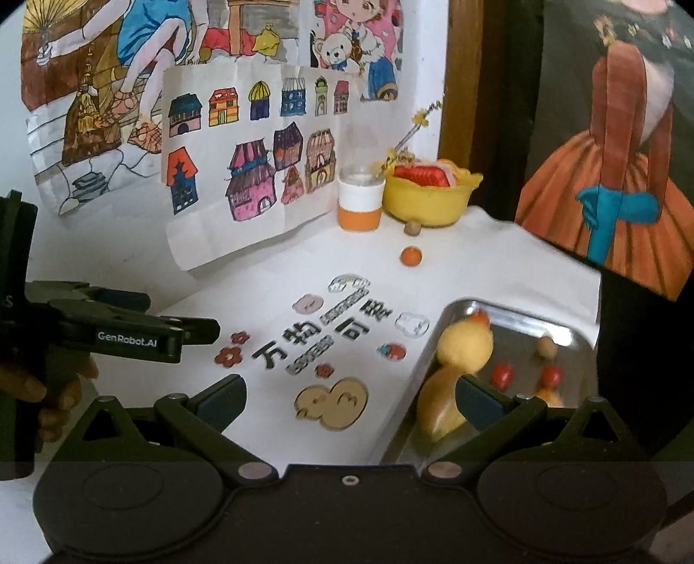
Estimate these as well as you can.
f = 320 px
Operator: Need the closer of pixel x=137, y=463 and pixel x=441, y=135 to the camera. Format: JSON
Robot: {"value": "pixel x=137, y=463"}
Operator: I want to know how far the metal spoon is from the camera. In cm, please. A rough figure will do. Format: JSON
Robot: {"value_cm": null}
Operator: Depth estimate for pixel x=308, y=235, please. In cm, please. A rough figure will do. Format: JSON
Robot: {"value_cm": 55}
Operator: Straight-line distance, the tray at pixel x=521, y=310 to pixel x=387, y=43? In cm, please. A rough figure will do. Format: JSON
Robot: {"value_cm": 54}
